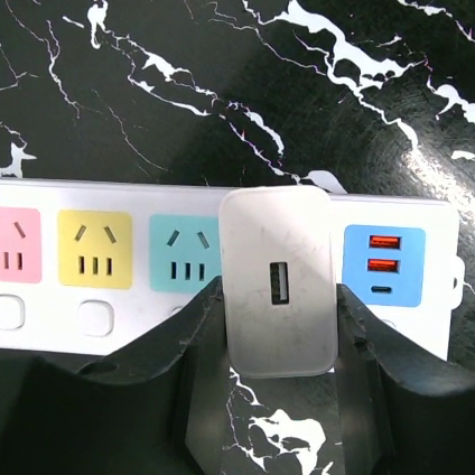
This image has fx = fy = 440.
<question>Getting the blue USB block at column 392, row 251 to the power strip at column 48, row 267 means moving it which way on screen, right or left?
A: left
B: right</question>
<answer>A: left</answer>
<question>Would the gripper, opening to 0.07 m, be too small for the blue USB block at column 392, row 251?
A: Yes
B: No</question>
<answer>B: No</answer>
